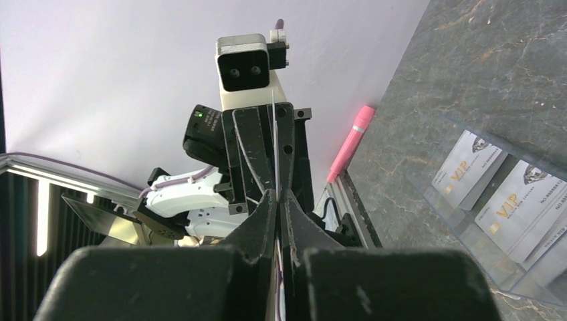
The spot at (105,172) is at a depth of 34 in.
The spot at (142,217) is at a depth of 20 in.
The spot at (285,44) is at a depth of 10 in.
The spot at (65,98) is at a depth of 30 in.
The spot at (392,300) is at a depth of 1 in.
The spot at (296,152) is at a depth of 10 in.
